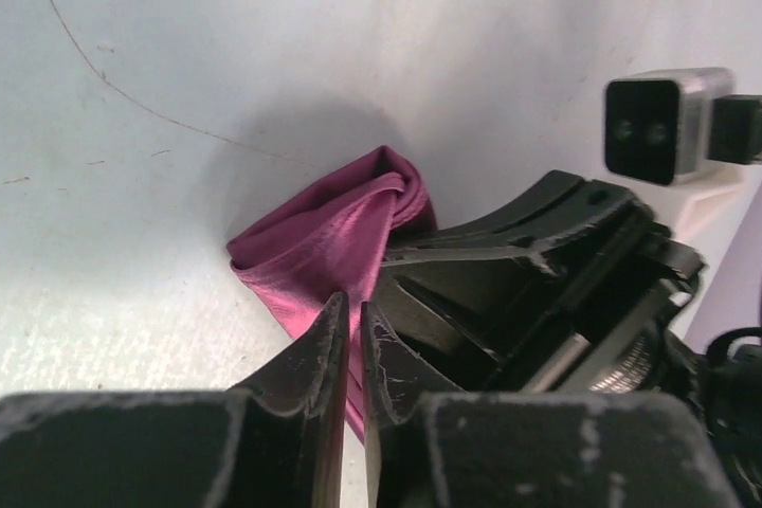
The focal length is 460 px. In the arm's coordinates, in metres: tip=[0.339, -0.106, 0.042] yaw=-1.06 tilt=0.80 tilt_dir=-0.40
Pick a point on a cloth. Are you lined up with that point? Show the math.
Cloth: pixel (306, 254)
Where the gripper would land, going straight down: (292, 272)
Gap right in the image ≈ -0.009 m (measured parallel to the ground, though from here the point appears right of the landing spot)
Gap up in the image ≈ 0.017 m
Image right, in the arm's axes = (cos(yaw), sin(yaw)) = (cos(-1.06), sin(-1.06)) = (0.489, -0.872)
Image up, in the arm's axes = (-sin(yaw), cos(yaw)) = (0.872, 0.489)
Move = gap right × image right + gap up × image up = -0.009 × (0.489, -0.872) + 0.017 × (0.872, 0.489) = (0.010, 0.016) m
New position = tip + move = (0.339, -0.106) + (0.010, 0.016) = (0.349, -0.090) m
Length of the move = √(0.010² + 0.016²) = 0.019 m
Lined up (within 0.02 m)? 0.019 < 0.02, so yes
